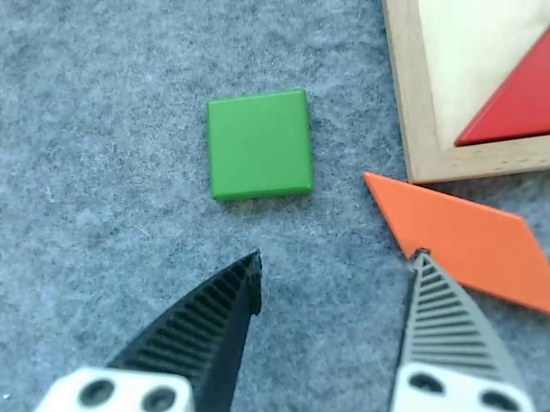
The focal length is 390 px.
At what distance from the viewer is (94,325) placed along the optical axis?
14.1 centimetres

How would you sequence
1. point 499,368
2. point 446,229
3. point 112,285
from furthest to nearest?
point 112,285 > point 446,229 > point 499,368

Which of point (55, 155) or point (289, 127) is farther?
point (55, 155)

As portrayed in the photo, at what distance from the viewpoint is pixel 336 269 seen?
131 mm

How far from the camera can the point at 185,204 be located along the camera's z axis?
0.460 feet

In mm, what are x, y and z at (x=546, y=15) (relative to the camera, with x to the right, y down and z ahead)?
(88, -62, 125)

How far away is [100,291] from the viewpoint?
14.2cm

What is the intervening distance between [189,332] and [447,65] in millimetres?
114

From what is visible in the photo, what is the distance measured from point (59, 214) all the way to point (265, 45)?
99 millimetres

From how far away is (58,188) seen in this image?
5.82 inches

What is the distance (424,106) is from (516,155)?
31 millimetres

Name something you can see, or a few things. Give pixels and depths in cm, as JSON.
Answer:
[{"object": "green square", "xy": [259, 144], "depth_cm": 12.9}, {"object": "orange parallelogram", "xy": [468, 236], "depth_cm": 11.7}]

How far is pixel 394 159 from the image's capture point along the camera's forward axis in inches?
5.18

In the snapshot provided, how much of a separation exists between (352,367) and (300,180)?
63mm

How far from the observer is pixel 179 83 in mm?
145

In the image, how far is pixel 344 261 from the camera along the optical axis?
0.428 feet

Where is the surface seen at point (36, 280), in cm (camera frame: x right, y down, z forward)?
(-8.9, 2.8, 14.6)

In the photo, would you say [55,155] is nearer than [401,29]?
No
